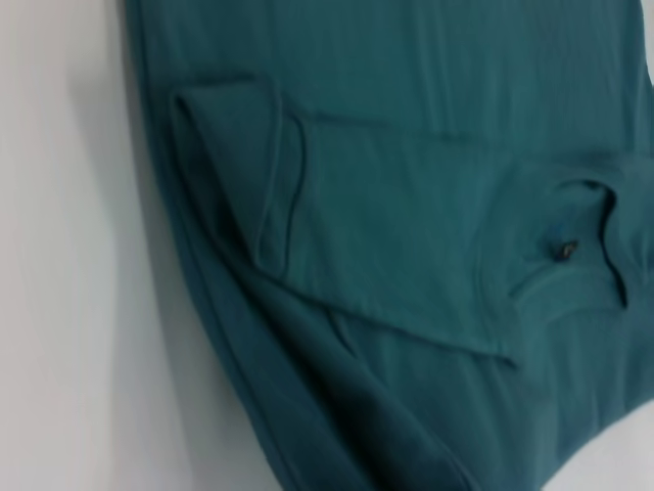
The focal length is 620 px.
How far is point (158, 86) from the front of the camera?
20.7 cm

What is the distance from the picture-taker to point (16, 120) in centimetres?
17.3

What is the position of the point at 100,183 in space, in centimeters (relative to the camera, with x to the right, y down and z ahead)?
(-6.6, -2.0, 18.8)

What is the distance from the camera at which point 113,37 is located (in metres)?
0.199

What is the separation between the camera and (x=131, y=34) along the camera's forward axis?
203 mm

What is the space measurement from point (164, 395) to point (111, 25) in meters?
0.117

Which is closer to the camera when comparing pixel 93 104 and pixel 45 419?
pixel 45 419

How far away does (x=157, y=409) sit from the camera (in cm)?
19.0

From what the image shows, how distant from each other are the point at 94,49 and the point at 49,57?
0.015 metres

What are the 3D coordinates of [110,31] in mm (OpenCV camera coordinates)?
(-66, -69, 198)

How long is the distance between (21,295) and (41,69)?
0.065m

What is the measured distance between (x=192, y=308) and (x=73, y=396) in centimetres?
4.6

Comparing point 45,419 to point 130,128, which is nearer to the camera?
point 45,419

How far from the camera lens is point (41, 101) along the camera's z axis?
0.586 ft

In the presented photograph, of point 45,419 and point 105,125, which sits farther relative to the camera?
point 105,125

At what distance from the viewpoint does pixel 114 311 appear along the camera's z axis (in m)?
0.185

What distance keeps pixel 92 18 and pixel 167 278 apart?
8.3 cm

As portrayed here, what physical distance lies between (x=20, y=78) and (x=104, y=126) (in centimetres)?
2.6

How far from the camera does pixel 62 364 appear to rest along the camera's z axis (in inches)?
6.76

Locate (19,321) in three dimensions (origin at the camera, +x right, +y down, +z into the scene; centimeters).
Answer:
(-7.9, 1.9, 16.6)

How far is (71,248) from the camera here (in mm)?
178
